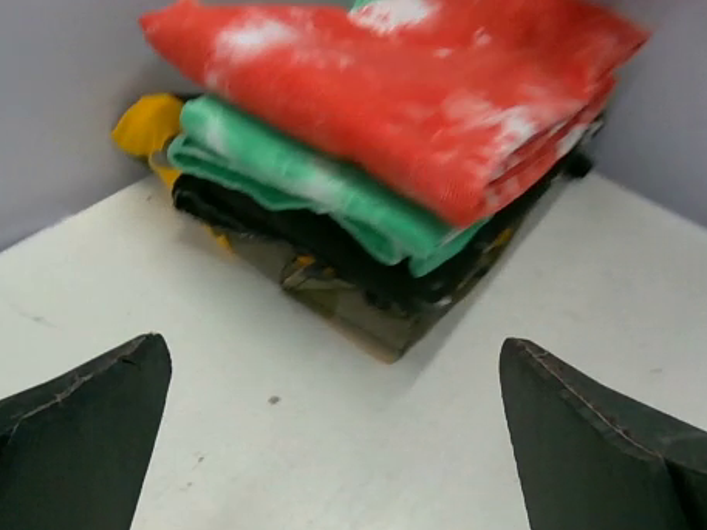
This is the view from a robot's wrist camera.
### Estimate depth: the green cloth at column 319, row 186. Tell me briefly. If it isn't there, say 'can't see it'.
Approximately 33.8 centimeters.

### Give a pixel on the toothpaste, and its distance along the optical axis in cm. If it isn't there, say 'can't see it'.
can't see it

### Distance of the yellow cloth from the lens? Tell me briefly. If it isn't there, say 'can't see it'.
About 44.3 centimeters.

